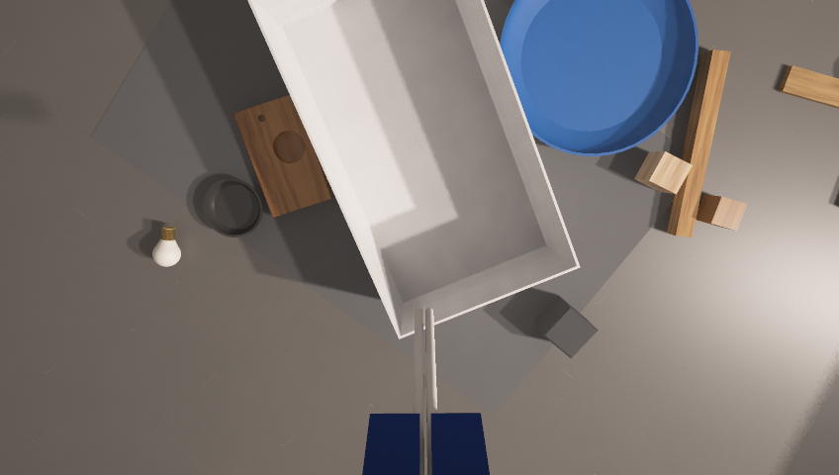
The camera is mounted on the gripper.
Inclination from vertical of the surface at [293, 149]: 90 degrees
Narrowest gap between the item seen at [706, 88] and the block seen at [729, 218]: 8 mm
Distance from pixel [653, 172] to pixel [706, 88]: 90 mm
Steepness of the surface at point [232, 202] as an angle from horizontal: 0 degrees
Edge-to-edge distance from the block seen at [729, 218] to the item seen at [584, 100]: 85 mm
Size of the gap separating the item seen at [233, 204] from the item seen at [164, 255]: 32 mm
